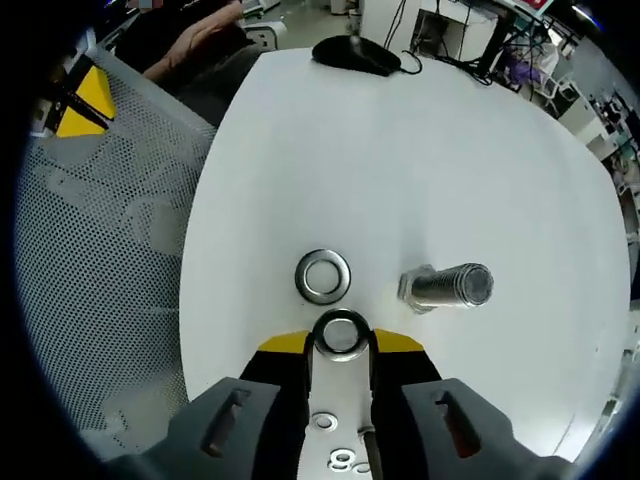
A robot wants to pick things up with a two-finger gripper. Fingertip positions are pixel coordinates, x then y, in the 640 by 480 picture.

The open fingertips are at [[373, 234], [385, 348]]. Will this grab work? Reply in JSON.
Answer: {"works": false, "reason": "misses"}

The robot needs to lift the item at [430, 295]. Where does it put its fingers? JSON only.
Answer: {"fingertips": [[417, 258], [470, 310]]}

